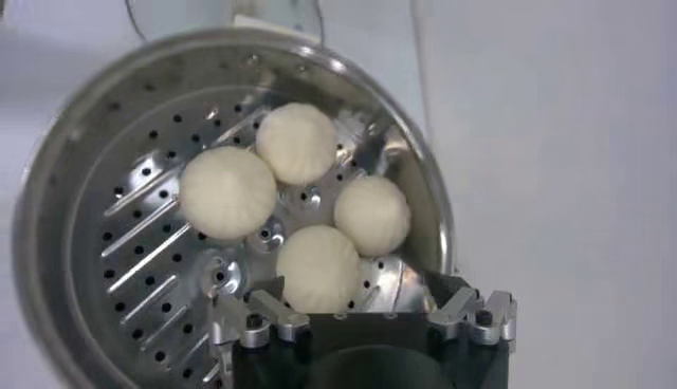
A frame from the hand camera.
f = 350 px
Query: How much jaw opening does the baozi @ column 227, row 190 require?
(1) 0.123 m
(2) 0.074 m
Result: 2
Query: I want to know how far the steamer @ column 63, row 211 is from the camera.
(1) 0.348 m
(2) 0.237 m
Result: 2
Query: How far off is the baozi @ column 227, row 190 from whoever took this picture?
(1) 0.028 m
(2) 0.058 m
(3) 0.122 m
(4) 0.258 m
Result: 4
